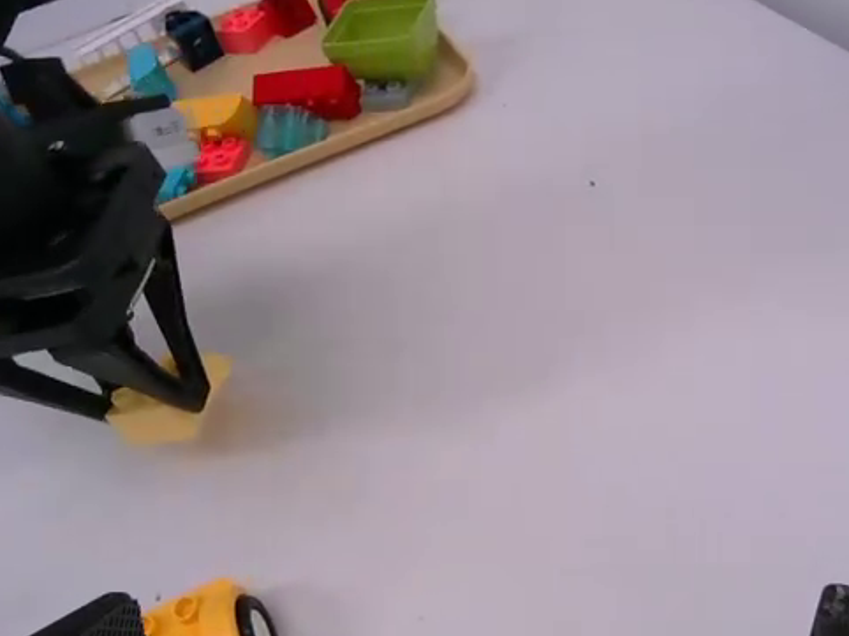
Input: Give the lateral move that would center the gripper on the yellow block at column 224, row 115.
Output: Left: 0.162 meters.
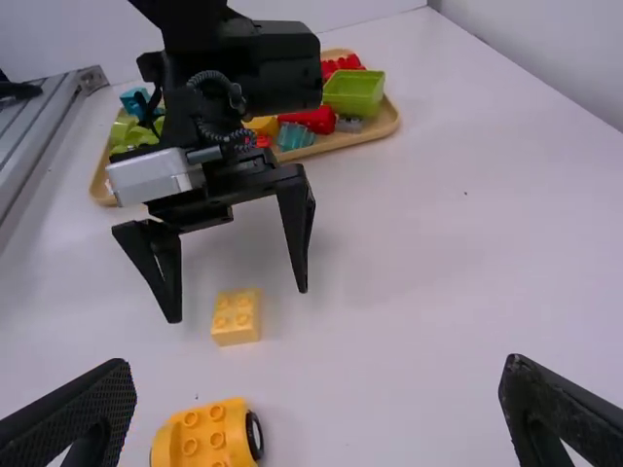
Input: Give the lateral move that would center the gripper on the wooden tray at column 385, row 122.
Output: Right: 0.085 meters.
